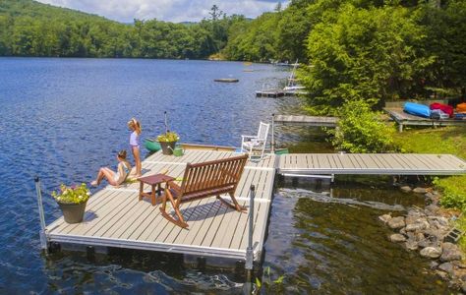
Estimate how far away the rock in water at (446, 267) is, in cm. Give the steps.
Edges: (438, 267), (453, 267)
Physical span ≈ 36.9 cm
Span in the image = 453 - 438 = 15 px
Focal length ≈ 420 px
Distance from the camera = focal length · physical span / span in the image = 420 · 36.9 / 15 = 1033.2 cm
